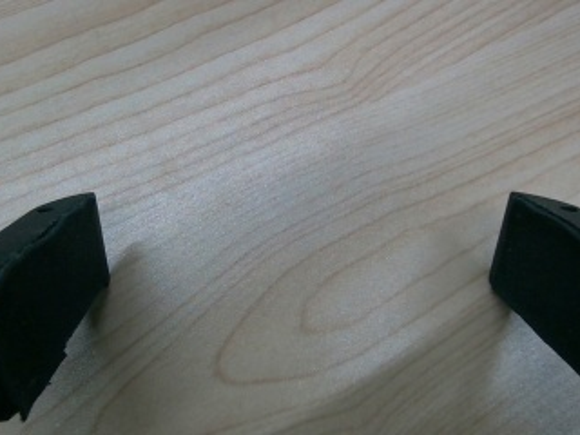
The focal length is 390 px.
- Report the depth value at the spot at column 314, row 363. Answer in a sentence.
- In this image, the depth of the spot at column 314, row 363 is roughly 3.6 in.
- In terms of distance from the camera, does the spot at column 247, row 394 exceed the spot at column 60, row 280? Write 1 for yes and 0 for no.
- 1
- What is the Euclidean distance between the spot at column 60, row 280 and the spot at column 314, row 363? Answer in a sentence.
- The spot at column 60, row 280 and the spot at column 314, row 363 sit about 2.2 in from each other.
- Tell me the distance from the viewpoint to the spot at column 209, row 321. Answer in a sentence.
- The camera depth at the spot at column 209, row 321 is 3.6 in.
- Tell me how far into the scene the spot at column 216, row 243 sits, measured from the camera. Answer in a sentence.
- The camera is separated from the spot at column 216, row 243 by 3.9 in.
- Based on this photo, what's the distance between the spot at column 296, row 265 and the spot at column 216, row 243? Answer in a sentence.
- The spot at column 296, row 265 and the spot at column 216, row 243 are 0.8 in apart.
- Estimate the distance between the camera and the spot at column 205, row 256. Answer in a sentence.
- From where the picture was taken, the spot at column 205, row 256 is about 3.9 in away.
